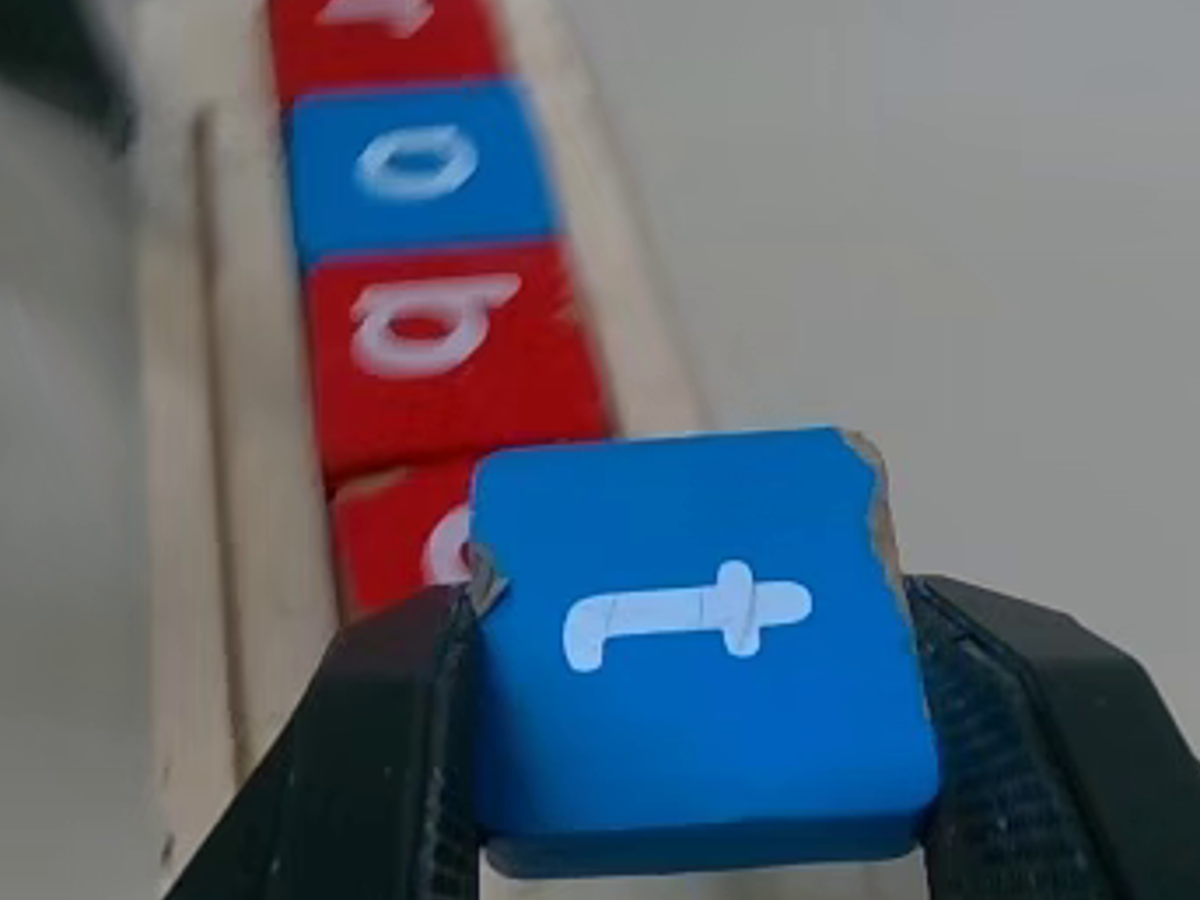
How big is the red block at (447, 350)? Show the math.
Physical span ≈ 3.0 cm
Endpoints: (313, 374), (582, 328)
Apparent span = √((582 − 313)² + (374 − 328)²) = 273 px
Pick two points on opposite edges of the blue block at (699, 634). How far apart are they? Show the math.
Physical span ≈ 3.1 cm
Endpoints: (686, 437), (715, 867)
Apparent span = √((715 − 686)² + (867 − 437)²) = 431 px
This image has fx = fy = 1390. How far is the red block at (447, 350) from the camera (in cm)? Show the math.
Depth = focal length × physical span / apparent span = 1390 × 3.0 / 273 = 15.3 cm
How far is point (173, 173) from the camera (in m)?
0.18
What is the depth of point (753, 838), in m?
0.09
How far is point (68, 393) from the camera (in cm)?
16.1
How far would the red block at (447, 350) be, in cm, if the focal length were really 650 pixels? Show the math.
Depth = focal length × physical span / apparent span = 650 × 3.0 / 273 = 7.1 cm
